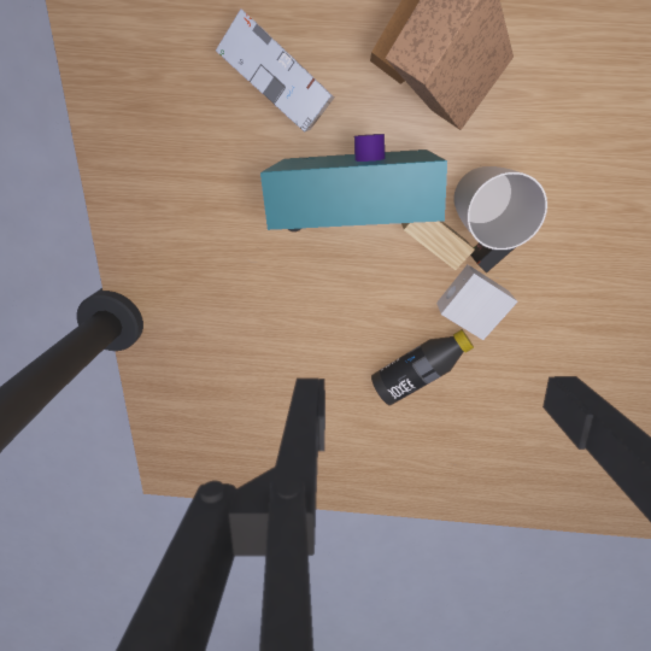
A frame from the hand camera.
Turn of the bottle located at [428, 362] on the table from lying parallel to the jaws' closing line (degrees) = 38
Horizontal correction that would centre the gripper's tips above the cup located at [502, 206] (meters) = 0.124
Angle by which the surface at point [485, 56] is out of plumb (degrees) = 29
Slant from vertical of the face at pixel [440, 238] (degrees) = 90
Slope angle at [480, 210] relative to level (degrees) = 0
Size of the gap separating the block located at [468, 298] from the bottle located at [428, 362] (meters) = 0.007
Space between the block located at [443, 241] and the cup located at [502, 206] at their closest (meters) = 0.014
